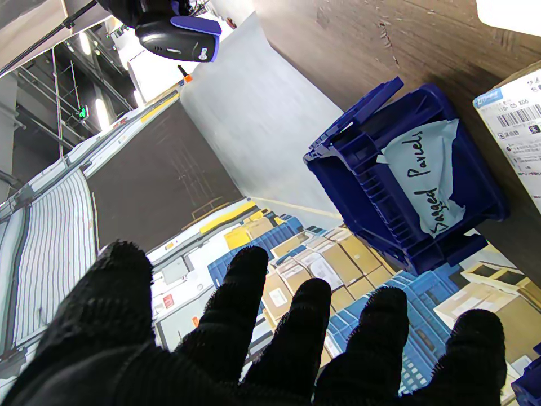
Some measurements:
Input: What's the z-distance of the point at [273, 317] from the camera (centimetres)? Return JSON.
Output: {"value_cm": 55.5}
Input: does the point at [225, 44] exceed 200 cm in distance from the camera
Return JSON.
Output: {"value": false}
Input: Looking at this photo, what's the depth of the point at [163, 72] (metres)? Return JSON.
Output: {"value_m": 4.627}
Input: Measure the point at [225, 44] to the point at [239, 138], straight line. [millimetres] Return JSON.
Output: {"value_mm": 364}
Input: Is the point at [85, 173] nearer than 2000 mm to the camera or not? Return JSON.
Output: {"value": true}
